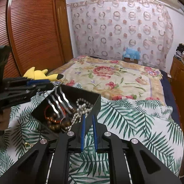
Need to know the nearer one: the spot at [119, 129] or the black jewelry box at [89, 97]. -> spot at [119, 129]
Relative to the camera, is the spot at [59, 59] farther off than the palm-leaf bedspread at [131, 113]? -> Yes.
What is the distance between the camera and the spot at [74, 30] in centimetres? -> 178.5
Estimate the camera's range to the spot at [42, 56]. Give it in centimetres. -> 92.4
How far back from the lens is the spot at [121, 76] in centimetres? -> 90.8
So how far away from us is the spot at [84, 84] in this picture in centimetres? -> 80.4
